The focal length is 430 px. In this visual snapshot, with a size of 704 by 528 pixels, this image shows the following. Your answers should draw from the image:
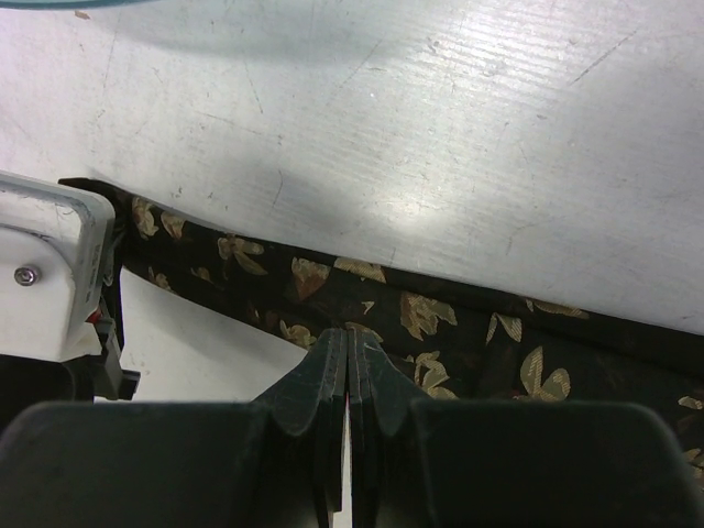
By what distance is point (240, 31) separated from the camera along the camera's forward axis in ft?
0.67

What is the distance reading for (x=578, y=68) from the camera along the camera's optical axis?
14.9 centimetres

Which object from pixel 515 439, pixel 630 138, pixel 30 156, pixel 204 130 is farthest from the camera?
pixel 30 156

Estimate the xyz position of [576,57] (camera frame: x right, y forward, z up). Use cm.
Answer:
(7.9, 14.9, 7.1)

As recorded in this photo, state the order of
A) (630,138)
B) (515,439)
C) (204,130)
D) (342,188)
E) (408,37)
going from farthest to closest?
(204,130) > (342,188) > (408,37) > (630,138) > (515,439)

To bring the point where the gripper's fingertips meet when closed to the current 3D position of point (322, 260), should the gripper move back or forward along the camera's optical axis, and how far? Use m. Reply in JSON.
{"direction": "forward", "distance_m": 0.069}

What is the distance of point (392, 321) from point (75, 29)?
248mm

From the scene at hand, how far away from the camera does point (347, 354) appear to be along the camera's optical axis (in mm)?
110

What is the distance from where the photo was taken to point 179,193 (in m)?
0.25

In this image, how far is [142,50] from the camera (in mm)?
232

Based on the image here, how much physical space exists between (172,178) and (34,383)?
130mm

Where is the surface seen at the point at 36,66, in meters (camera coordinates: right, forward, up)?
(-0.200, 0.274, 0.125)

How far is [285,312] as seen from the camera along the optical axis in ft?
0.78

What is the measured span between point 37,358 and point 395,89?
0.563 feet

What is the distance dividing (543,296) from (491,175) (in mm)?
54

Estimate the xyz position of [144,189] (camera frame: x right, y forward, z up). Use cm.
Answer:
(-12.6, 26.5, 4.5)

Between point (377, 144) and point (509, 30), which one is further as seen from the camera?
point (377, 144)

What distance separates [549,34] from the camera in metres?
0.15

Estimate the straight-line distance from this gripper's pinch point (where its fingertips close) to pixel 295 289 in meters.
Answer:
0.08

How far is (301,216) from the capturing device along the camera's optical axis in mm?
219

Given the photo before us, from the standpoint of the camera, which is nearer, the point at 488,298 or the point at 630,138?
the point at 630,138

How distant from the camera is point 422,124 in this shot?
0.587 feet

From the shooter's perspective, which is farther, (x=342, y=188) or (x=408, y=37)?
(x=342, y=188)

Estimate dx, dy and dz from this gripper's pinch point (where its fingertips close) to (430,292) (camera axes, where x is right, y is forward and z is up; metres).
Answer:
(0.040, 0.048, 0.005)

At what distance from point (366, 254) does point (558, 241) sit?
3.31 inches

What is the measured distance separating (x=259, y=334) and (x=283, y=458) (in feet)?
0.74

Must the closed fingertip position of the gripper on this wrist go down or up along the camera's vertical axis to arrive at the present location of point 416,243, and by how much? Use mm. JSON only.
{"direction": "up", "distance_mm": 27}
